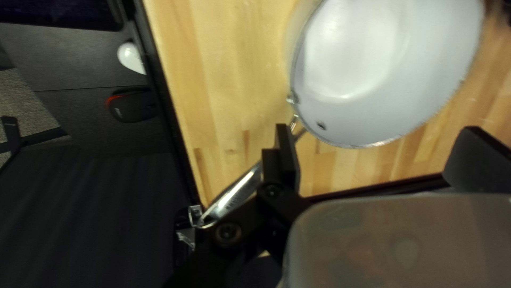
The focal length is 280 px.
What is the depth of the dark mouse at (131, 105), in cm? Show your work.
Real size ≈ 6.2 cm
Endpoints: (129, 91), (134, 122)
Size in the image = √((134 − 129)² + (122 − 91)²) = 31 px
Distance = focal length × real size / size in the image = 280 × 6.2 / 31 = 56.0 cm
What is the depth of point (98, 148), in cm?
62.6
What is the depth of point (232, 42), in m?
0.310
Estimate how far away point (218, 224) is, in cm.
9.4
